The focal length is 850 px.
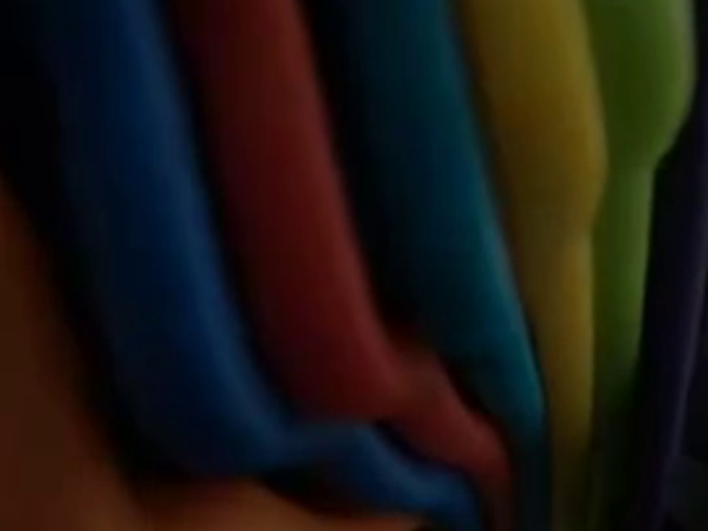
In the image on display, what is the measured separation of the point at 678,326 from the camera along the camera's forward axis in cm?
7.0

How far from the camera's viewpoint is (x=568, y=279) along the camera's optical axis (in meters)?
0.066

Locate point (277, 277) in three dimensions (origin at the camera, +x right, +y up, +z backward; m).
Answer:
(-0.005, -0.001, -0.058)

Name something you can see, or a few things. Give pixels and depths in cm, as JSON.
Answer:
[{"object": "stacked handles", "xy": [389, 222], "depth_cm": 6.2}]

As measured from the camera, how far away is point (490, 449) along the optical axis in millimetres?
73

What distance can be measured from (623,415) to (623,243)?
0.018 meters

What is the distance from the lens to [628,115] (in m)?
0.060

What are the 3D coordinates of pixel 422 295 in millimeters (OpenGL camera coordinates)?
(5, -2, -64)

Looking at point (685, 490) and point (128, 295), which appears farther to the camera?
point (685, 490)

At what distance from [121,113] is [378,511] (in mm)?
38

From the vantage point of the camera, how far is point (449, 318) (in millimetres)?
65

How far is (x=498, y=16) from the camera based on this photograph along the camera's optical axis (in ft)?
0.187

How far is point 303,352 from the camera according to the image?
60mm

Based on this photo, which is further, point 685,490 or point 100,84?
point 685,490

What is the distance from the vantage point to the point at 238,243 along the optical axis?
58mm
